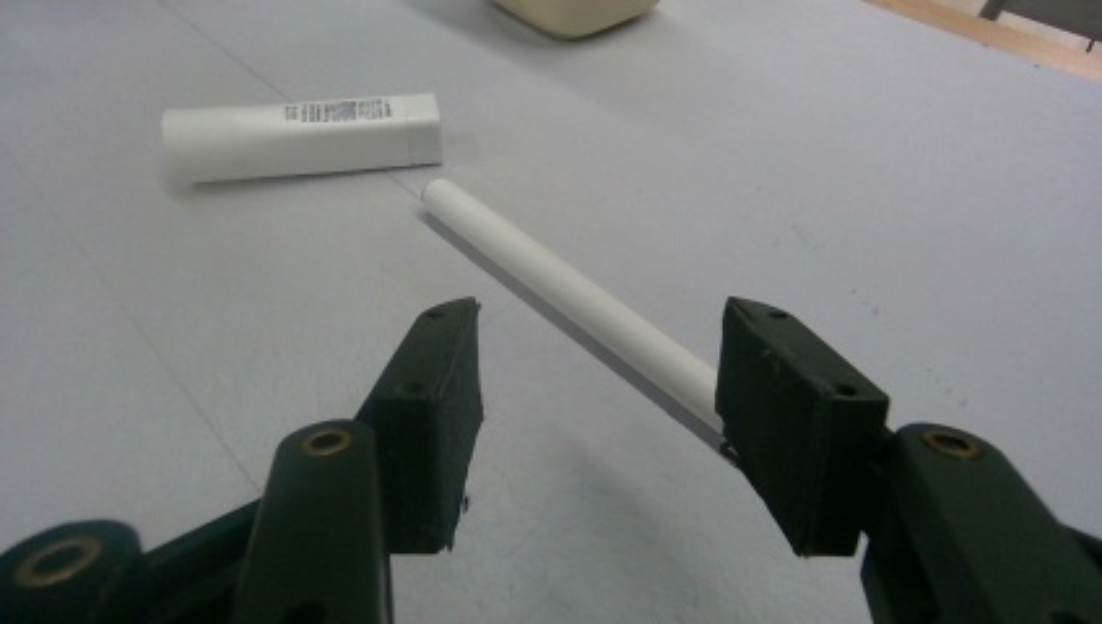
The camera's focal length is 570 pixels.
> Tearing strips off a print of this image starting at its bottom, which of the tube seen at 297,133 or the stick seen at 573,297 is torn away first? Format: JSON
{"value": "the stick"}
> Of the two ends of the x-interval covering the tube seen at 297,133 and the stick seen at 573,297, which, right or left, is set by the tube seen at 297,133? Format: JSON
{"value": "left"}
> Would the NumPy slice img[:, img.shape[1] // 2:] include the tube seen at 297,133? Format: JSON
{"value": "no"}
